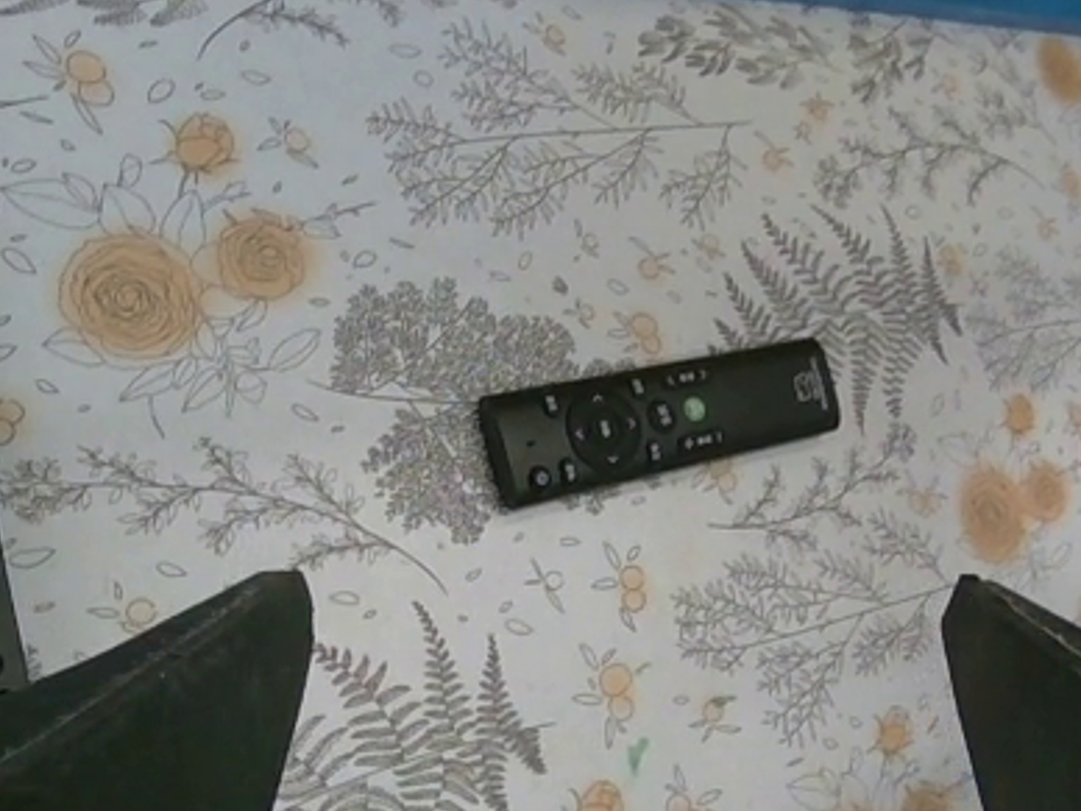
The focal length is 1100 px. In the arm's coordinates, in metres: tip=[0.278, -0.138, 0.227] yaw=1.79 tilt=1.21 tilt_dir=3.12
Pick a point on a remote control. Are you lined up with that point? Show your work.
Remote control: at (650, 419)
Going straight down, the gripper lands at: (246, 683)
Error right in the image ≈ 0.127 m
Error up in the image ≈ 0.097 m
Image right, in the arm's axes = (cos(yaw), sin(yaw)) = (cos(1.79), sin(1.79)) = (-0.217, 0.976)
Image up, in the arm's axes = (-sin(yaw), cos(yaw)) = (-0.976, -0.217)
Move = error right × image right + error up × image up = 0.127 × (-0.217, 0.976) + 0.097 × (-0.976, -0.217) = (-0.122, 0.103) m
New position = tip + move = (0.278, -0.138) + (-0.122, 0.103) = (0.156, -0.035) m
Length of the move = √((-0.122)² + 0.103²) = 0.160 m
Lined up (within 0.02 m)? 0.160 ≥ 0.02, so no
